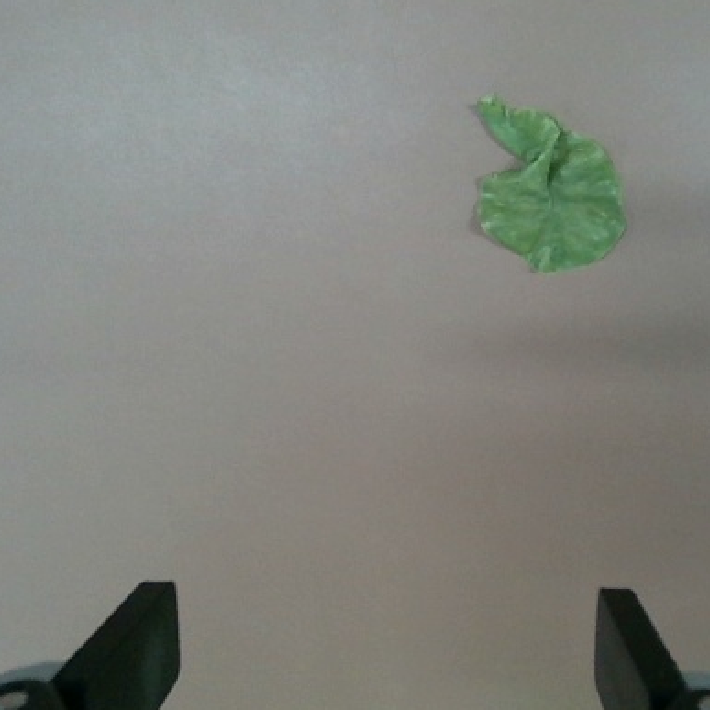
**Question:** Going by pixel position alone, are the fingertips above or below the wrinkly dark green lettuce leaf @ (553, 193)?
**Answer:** below

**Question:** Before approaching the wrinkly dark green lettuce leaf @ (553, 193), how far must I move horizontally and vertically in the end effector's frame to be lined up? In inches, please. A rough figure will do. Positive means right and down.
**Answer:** (4, -6)

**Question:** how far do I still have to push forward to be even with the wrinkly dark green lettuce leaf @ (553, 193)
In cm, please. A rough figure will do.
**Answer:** 40

